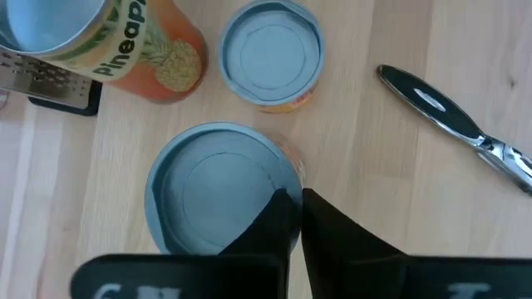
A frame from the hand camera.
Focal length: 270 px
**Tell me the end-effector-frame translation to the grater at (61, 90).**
18.7 centimeters to the left, 2.7 centimeters up and 13.4 centimeters forward

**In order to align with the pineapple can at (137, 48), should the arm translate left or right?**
left

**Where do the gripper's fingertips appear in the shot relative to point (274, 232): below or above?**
above

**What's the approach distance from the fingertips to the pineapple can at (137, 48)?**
3.8 centimeters

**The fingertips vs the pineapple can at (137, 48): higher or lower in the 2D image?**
lower

